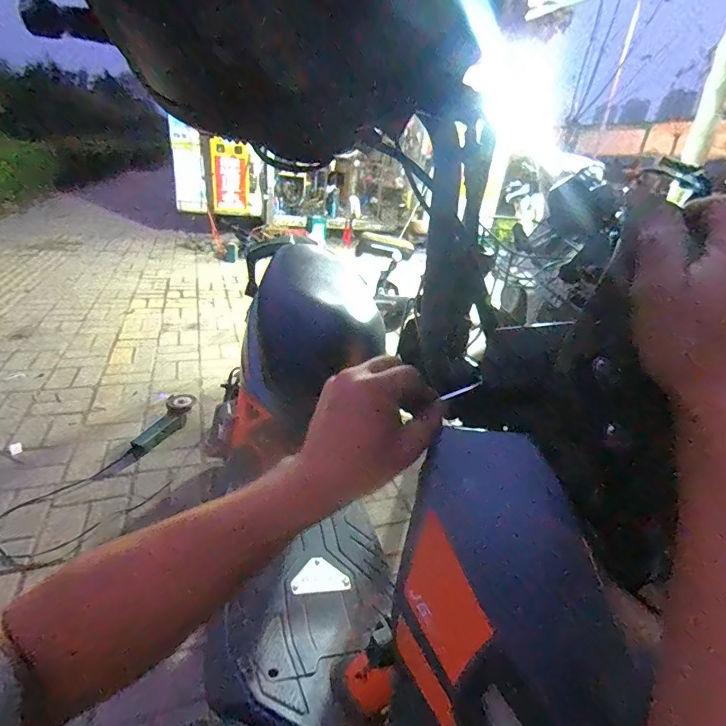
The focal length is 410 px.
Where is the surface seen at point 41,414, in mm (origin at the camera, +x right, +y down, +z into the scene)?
(-1163, 185, 1492)

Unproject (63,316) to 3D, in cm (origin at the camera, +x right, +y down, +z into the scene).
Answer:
(-164.3, -25.4, 226.0)

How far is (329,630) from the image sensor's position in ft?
2.086

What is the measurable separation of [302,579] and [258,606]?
0.086 m

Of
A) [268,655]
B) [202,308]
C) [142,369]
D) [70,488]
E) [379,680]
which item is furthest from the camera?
[202,308]

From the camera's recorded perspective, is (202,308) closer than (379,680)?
No

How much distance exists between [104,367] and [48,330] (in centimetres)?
57.8

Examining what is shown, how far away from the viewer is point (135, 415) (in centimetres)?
153.3

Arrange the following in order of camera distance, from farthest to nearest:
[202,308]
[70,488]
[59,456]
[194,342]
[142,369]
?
[202,308], [194,342], [142,369], [59,456], [70,488]

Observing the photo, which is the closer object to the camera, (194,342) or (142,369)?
(142,369)

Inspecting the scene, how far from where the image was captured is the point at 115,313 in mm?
2356

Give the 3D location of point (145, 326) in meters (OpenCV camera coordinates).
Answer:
(-1.182, -0.197, 2.240)

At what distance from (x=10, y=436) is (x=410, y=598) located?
1640mm

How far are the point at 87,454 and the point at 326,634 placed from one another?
43.26 inches

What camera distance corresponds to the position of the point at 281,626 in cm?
61.7

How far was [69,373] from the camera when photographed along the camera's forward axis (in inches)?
69.24

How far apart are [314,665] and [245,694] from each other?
100 millimetres

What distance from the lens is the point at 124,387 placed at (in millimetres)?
1707

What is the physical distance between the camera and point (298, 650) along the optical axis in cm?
59.3

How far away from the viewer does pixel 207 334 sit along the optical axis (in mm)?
2274

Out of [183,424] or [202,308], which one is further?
[202,308]

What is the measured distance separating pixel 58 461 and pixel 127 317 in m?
1.212

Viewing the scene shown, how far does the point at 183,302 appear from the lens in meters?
2.588
